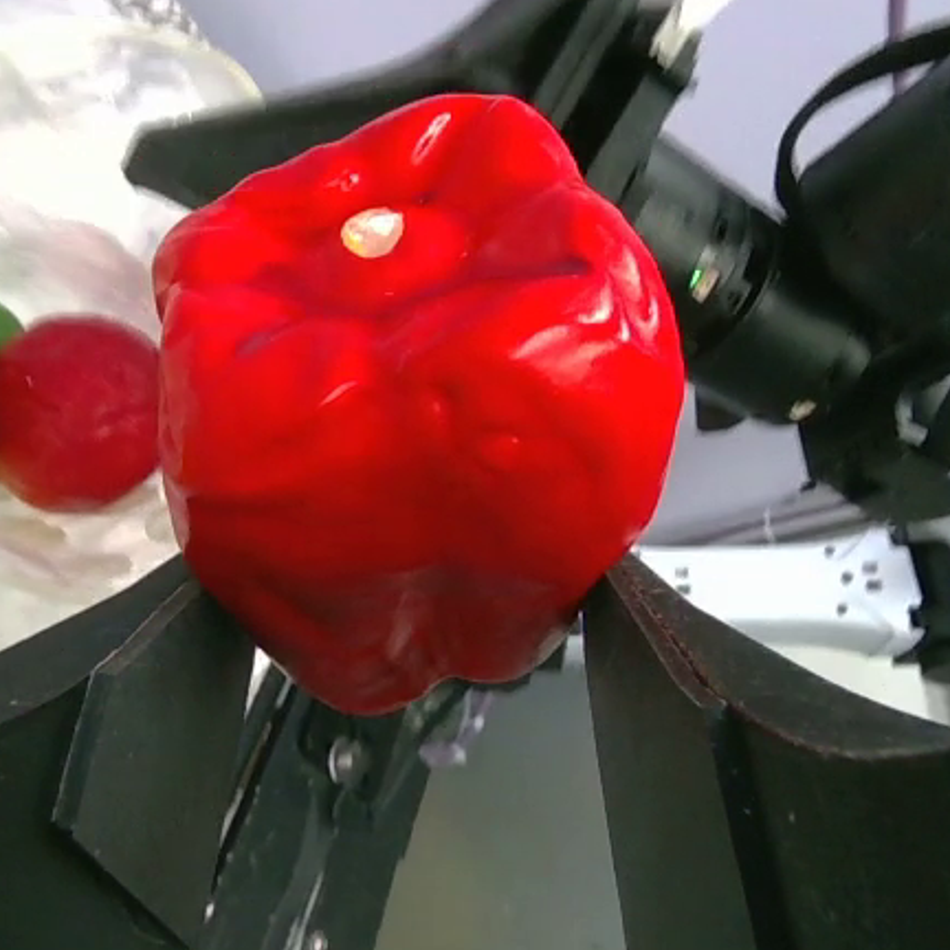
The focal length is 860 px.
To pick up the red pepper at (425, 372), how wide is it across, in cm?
6.6 centimetres
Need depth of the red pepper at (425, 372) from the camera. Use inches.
3.7 inches
